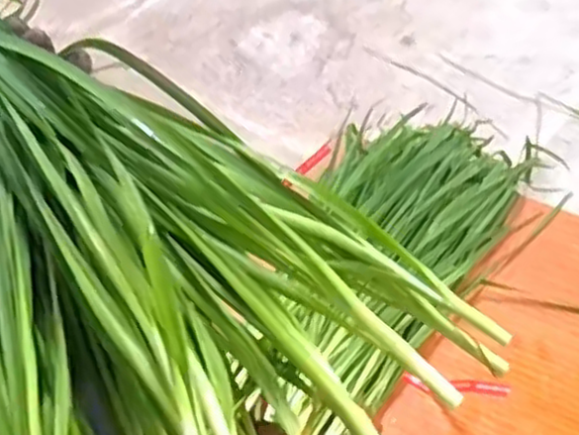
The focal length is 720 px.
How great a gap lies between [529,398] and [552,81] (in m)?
1.009

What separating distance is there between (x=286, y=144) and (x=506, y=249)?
2.408ft

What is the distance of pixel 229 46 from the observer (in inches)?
65.44

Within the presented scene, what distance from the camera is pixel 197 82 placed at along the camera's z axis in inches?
59.38

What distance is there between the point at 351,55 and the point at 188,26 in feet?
1.295

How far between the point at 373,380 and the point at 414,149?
30.6 centimetres

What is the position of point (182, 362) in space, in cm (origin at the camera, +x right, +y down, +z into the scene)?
(-4.2, 5.7, 27.6)

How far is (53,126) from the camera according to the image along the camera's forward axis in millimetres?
365

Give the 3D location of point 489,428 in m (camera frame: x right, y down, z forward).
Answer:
(0.181, 0.191, 0.638)

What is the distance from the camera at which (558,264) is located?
30.18 inches

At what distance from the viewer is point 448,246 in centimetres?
76.3

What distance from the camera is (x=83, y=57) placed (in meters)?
0.417

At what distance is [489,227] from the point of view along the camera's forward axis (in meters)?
0.793

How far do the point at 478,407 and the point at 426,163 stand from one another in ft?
0.992

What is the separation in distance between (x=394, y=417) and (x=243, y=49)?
1.117 metres

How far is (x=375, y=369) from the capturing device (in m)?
0.667

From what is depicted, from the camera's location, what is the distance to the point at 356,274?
33.5 cm

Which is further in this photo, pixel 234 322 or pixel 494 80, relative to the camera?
pixel 494 80

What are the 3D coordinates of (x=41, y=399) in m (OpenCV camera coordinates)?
(-0.105, 0.077, 0.292)
